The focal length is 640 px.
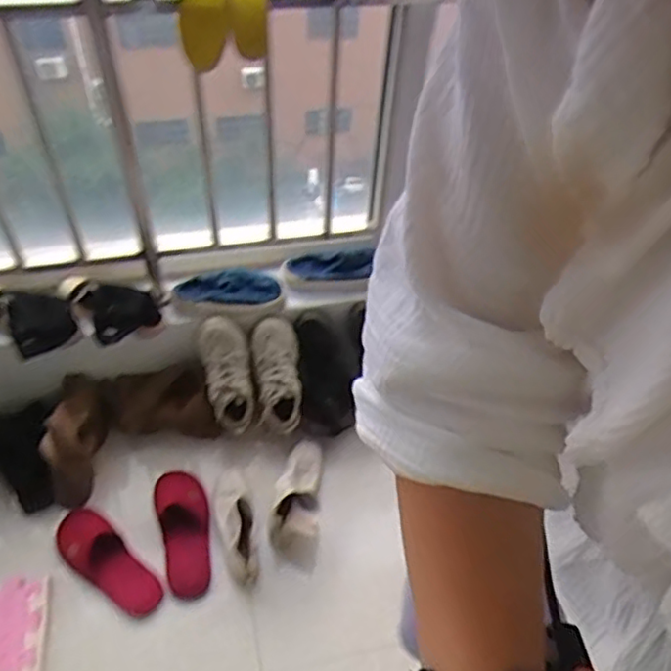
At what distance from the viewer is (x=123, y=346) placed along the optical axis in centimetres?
147.3

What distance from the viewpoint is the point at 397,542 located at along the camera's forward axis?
4.502 ft

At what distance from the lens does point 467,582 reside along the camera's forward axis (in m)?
0.288

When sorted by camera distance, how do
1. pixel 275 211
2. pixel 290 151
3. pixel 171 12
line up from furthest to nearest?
pixel 275 211 → pixel 290 151 → pixel 171 12

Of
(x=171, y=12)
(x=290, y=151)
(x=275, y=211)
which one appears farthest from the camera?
(x=275, y=211)

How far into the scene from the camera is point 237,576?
4.341ft

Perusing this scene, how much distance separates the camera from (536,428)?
0.996ft

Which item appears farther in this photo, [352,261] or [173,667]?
[352,261]

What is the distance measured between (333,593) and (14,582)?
662mm

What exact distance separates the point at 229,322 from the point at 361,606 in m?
0.693

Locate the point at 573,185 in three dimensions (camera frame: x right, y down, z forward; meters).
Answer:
(0.077, -0.048, 0.204)

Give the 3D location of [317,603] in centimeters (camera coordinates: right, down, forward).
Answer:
(-3.7, 55.3, 131.4)

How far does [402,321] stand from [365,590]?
3.741 ft

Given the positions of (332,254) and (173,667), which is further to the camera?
(332,254)

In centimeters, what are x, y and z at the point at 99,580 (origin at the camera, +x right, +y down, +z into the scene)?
(-48.2, 50.0, 129.8)

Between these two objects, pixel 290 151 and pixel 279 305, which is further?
pixel 279 305

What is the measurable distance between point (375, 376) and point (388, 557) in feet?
3.750

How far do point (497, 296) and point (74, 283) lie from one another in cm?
146.1

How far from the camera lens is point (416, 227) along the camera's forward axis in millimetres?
299

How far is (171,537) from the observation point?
135.5cm

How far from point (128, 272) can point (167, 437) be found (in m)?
0.418

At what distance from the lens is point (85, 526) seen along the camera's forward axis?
1347mm

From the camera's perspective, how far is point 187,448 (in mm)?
1612
